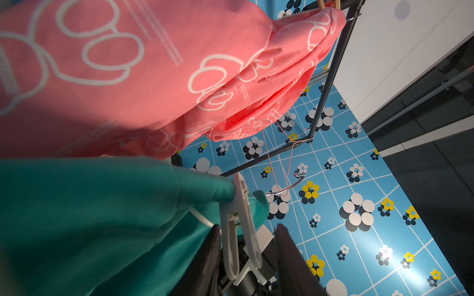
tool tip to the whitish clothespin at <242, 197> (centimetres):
2
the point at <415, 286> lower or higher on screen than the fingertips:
lower
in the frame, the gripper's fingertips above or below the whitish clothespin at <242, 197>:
below
